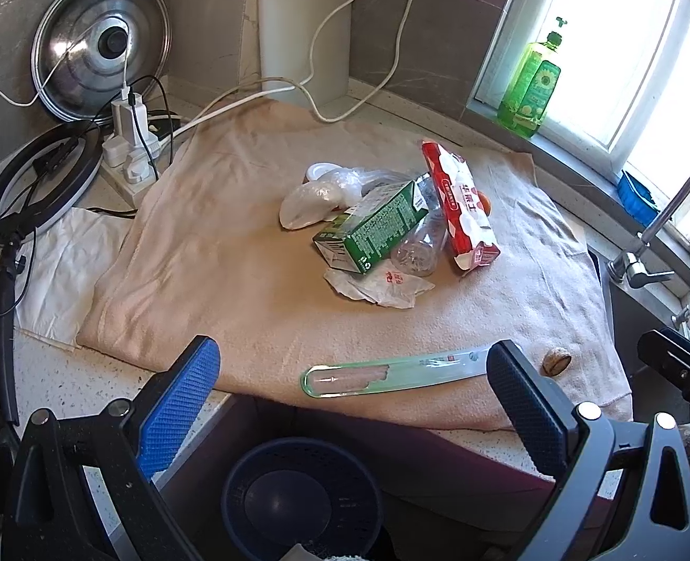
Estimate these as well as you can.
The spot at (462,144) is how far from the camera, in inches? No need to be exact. around 24 inches
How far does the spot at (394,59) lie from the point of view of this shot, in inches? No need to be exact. around 22 inches
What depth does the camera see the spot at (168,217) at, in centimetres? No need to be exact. around 33 centimetres
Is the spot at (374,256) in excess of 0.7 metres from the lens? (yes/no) no
